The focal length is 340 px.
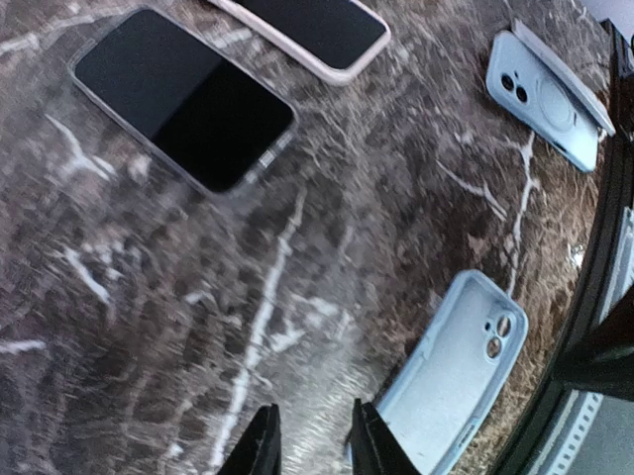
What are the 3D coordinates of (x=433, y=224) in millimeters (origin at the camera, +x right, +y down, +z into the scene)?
(81, -10, 212)

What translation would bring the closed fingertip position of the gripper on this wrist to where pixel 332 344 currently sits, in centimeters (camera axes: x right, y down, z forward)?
(1.1, 0.7, 9.7)

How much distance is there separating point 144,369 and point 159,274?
0.06 metres

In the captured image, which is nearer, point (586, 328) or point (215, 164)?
point (215, 164)

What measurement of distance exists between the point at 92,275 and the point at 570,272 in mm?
362

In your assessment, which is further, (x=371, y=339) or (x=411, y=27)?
(x=411, y=27)

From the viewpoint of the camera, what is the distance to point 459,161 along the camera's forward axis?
22.3cm

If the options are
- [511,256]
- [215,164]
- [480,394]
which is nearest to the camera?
[215,164]

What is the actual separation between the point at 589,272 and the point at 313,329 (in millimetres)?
272

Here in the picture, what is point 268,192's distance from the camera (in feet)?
0.63

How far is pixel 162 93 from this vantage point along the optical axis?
17.5 centimetres

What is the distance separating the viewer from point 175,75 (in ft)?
0.58

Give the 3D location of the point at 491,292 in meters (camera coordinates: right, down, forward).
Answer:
(0.129, 0.038, 0.215)

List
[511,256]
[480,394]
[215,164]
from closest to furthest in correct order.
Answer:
[215,164], [480,394], [511,256]

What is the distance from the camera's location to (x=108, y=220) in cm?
17.1

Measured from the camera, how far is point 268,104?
0.616ft

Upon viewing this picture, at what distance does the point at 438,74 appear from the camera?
0.23m

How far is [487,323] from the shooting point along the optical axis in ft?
0.69

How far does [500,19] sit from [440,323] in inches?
12.21

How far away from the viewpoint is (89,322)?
16.2 cm

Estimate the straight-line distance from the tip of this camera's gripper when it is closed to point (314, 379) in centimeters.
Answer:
9.7

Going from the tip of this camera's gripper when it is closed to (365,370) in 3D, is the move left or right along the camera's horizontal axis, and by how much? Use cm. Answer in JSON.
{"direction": "right", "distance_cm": 3.1}

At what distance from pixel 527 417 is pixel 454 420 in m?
0.09

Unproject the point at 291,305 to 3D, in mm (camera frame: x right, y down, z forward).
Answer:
(-10, 37, 187)

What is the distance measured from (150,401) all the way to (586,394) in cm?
37.2

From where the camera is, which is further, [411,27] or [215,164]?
[411,27]

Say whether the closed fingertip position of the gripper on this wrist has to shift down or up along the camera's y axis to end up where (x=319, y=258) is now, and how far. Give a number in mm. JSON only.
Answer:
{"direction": "up", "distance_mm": 43}
